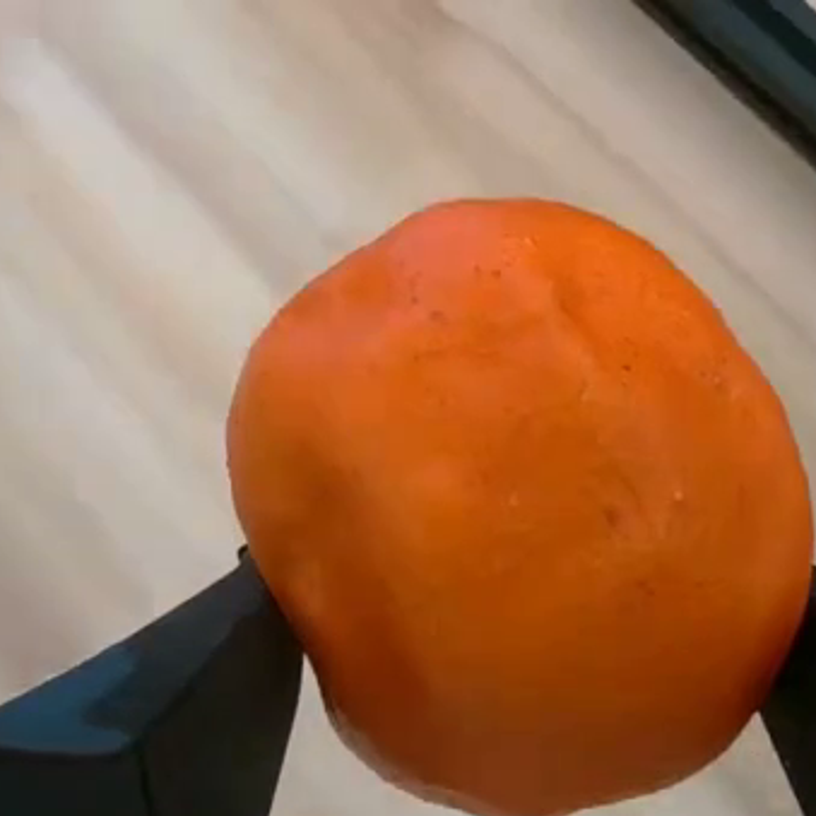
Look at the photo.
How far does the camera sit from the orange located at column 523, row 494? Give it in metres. 0.07 m
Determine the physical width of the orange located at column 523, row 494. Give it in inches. 2 in
